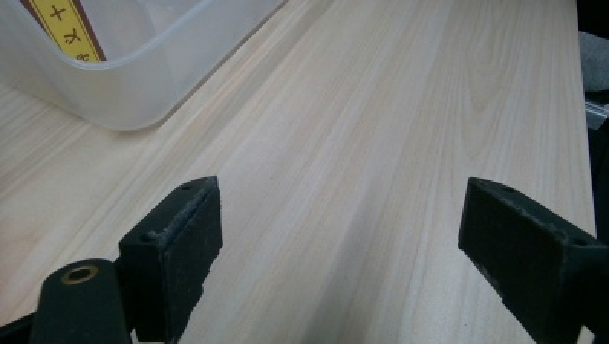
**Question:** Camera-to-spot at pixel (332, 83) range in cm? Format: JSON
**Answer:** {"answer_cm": 21.2}

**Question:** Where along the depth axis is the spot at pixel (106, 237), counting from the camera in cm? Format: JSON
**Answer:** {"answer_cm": 14.6}

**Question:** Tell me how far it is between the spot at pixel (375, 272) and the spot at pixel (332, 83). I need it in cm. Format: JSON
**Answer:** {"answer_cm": 12.2}

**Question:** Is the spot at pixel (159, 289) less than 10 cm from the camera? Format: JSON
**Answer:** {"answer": true}

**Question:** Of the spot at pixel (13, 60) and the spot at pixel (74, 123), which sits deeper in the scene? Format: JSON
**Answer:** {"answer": "spot at pixel (74, 123)"}

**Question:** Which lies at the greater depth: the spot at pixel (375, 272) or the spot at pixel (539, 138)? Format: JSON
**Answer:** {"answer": "spot at pixel (539, 138)"}

